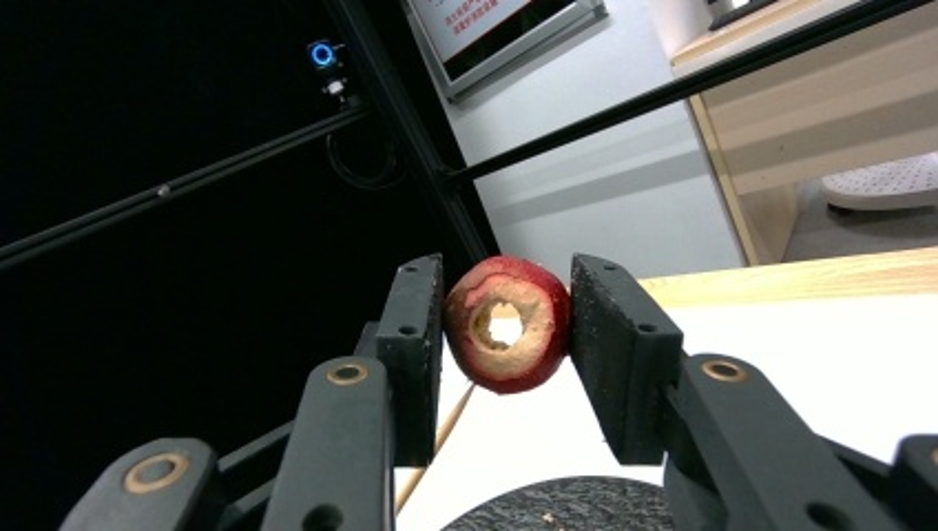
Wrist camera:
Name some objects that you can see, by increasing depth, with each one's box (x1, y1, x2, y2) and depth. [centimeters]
1. wooden stick: [394, 385, 476, 516]; 34.9 cm
2. white perforated stool: [821, 153, 938, 210]; 137.3 cm

